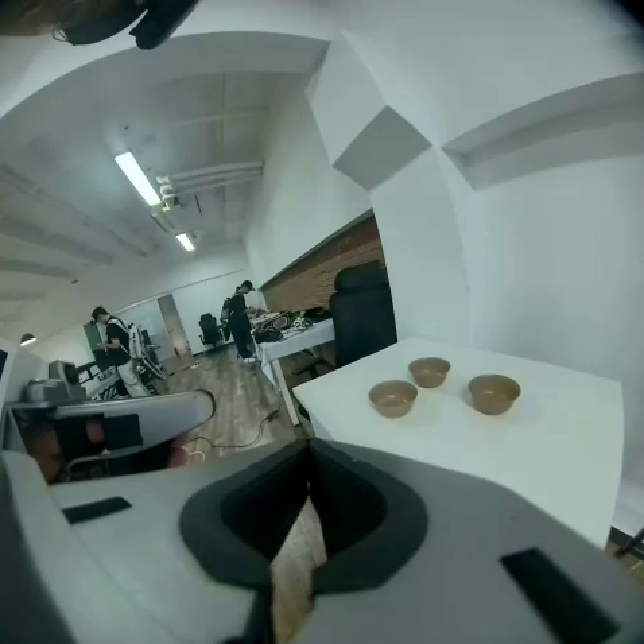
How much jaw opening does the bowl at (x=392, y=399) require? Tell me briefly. About 107 mm across.
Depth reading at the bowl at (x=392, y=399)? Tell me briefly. About 470 mm.
